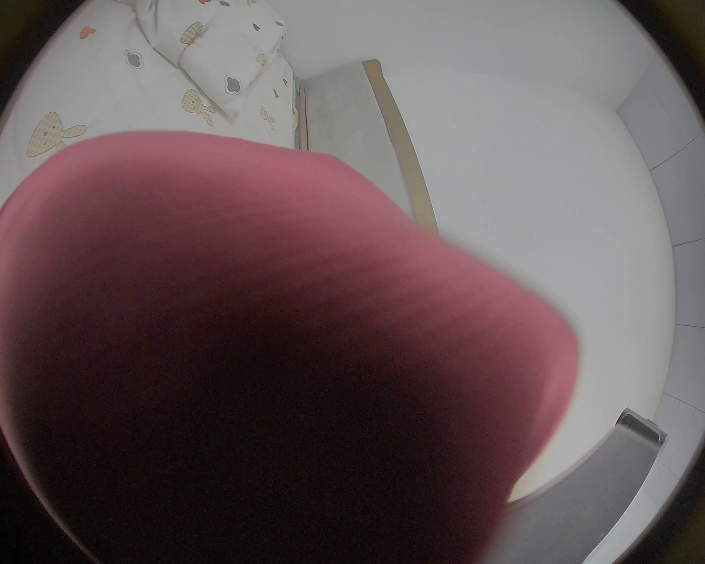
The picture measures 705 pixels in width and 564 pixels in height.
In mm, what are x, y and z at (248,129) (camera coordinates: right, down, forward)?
(-248, -365, 340)

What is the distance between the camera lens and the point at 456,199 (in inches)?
24.51

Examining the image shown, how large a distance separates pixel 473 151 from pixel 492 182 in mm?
163

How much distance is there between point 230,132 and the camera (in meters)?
0.29

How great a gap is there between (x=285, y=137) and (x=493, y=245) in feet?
2.68

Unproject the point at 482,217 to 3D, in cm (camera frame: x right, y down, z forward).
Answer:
(48.2, -24.4, 59.8)

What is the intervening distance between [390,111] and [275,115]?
1.423 ft

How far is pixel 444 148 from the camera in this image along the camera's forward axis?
0.64m

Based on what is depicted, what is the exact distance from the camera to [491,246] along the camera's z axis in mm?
590

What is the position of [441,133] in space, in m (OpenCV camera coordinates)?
(0.389, -0.648, 0.646)

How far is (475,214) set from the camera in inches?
23.85

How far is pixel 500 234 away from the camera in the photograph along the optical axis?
574 millimetres

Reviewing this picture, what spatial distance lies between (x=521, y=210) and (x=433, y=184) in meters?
0.35

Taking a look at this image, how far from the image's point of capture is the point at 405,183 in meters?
0.53

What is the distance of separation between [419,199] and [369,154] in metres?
0.22

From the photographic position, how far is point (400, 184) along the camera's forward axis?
1.721ft

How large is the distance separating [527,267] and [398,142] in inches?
25.76

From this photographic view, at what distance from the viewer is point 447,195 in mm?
629
